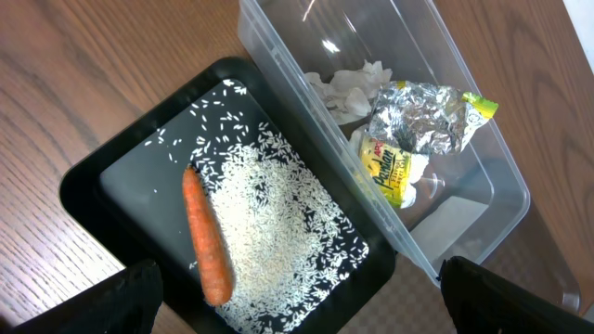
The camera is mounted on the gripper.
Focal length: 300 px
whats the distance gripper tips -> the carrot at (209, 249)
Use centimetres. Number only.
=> 19.9
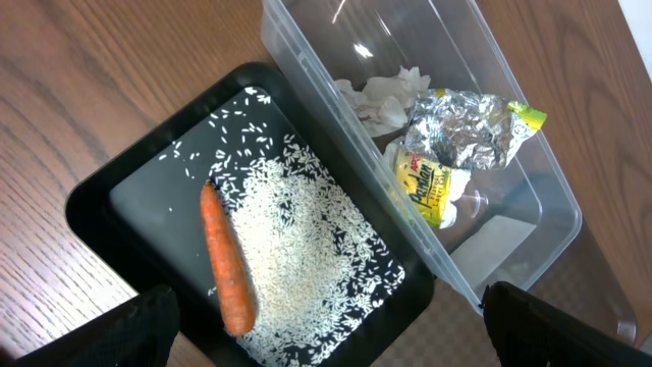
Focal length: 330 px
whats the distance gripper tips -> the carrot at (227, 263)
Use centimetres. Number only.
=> 19.8
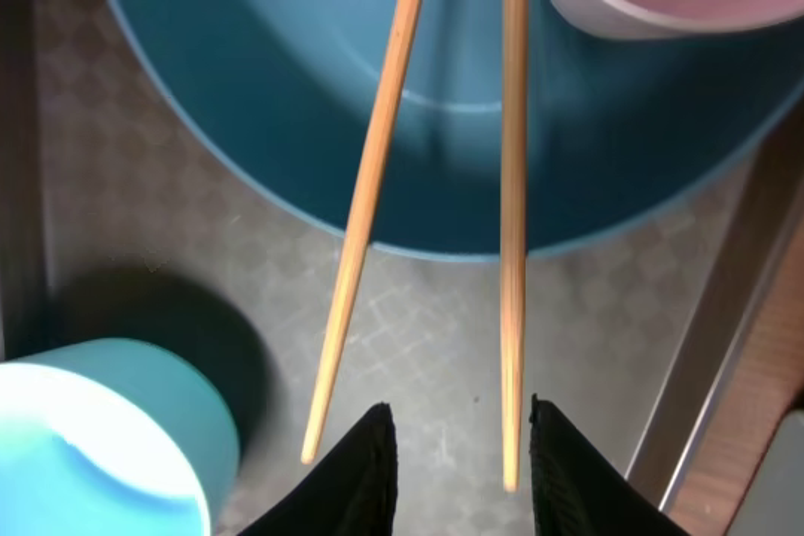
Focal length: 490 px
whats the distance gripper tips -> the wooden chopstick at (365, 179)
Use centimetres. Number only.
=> 7.4
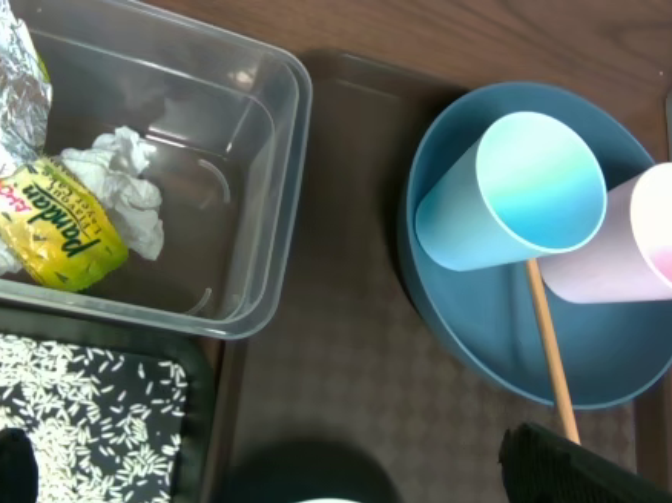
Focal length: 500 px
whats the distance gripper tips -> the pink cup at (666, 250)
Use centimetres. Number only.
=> 31.3
